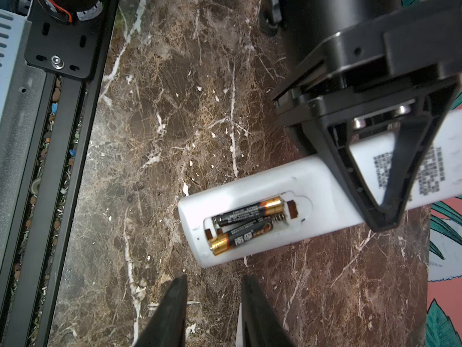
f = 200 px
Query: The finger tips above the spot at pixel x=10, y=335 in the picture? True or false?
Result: True.
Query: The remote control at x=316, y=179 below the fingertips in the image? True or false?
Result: False.
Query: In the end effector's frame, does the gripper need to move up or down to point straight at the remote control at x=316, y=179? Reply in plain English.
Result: It's up.
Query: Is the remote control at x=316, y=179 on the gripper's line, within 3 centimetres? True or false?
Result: false
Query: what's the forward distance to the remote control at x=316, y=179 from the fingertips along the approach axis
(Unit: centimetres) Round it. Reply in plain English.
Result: 5 centimetres from the fingertips.
